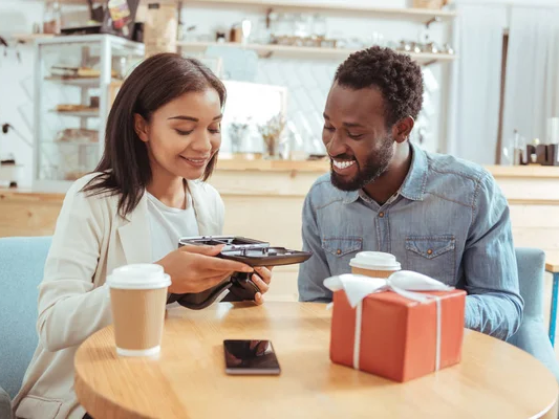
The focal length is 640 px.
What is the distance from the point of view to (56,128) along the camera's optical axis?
15.7 ft

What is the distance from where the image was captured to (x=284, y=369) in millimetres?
990

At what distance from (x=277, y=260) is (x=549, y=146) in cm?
322

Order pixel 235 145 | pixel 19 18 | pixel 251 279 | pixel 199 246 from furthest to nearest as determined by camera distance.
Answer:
pixel 19 18
pixel 235 145
pixel 251 279
pixel 199 246

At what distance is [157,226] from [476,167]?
89 cm

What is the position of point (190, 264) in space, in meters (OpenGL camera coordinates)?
(-0.16, -0.10, -1.17)

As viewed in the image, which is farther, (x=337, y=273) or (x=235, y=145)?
(x=235, y=145)

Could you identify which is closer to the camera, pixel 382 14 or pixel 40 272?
pixel 40 272

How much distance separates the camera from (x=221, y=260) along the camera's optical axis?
3.82ft

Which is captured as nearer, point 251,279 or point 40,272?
point 251,279

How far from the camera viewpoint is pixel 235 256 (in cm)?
119

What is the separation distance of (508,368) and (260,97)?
13.7ft

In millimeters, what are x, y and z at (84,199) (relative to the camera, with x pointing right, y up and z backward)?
(-444, 23, -1443)

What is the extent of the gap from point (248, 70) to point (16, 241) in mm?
3903

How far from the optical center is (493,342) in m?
1.20

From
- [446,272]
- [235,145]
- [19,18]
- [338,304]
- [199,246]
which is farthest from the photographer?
[19,18]

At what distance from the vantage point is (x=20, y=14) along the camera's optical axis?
6.20m

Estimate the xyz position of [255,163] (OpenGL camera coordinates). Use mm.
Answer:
(-129, 243, -3400)

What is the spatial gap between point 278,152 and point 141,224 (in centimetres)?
292

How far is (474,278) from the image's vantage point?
168 centimetres

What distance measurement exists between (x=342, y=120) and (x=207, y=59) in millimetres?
2793

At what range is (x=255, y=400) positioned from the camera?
0.85m

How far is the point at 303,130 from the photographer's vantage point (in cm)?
670
